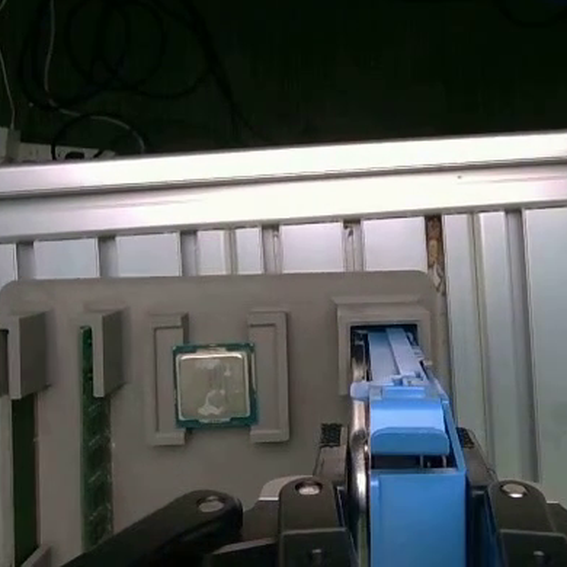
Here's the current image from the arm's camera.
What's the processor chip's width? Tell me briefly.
I'd say 4 centimeters.

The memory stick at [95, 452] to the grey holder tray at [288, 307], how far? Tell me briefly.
It comes to 11 centimeters.

